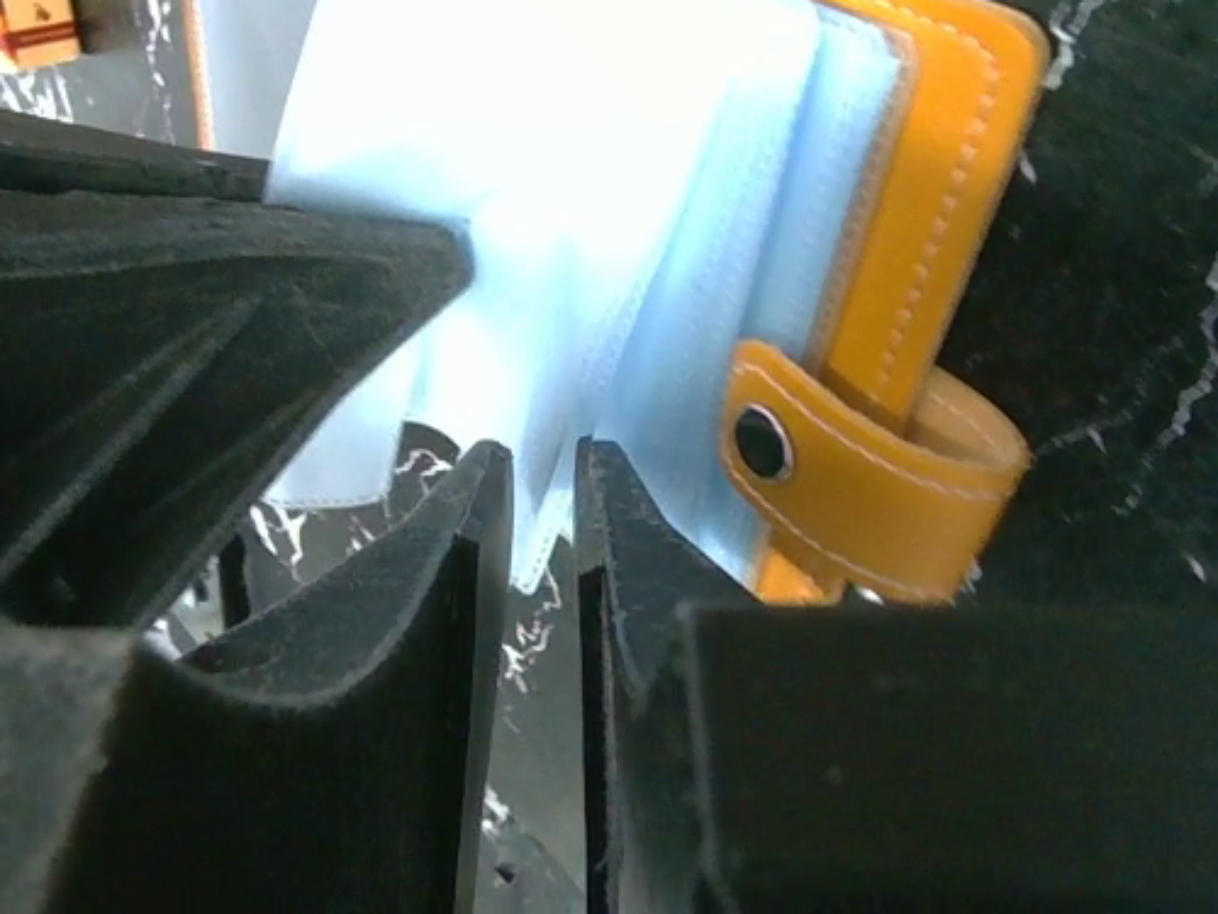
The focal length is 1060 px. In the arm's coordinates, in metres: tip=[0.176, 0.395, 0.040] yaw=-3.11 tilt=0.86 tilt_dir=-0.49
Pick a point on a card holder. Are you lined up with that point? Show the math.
Card holder: at (880, 505)
Where the gripper would land if lowered vertically: (571, 445)
Error right in the picture: about 0.049 m
Error up in the picture: about 0.014 m, ignoring height (the point only appears below the landing spot because of the viewpoint)
Picture right, in the arm's axes = (cos(yaw), sin(yaw)) = (cos(-3.11), sin(-3.11)) = (-1.000, -0.032)
Picture up, in the arm's axes = (-sin(yaw), cos(yaw)) = (0.032, -1.000)
Move = error right * picture right + error up * picture up = 0.049 * (-1.000, -0.032) + 0.014 * (0.032, -1.000) = (-0.049, -0.016) m
Target = tip + move = (0.176, 0.395) + (-0.049, -0.016) = (0.127, 0.379) m
Length of the move = sqrt((-0.049)^2 + (-0.016)^2) = 0.052 m
Lined up (within 0.02 m)? 0.052 >= 0.02, so no
